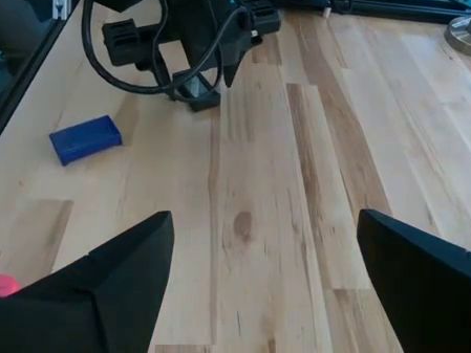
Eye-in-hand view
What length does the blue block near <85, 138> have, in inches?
approx. 2.4in

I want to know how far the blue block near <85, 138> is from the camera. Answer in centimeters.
approx. 33.9cm

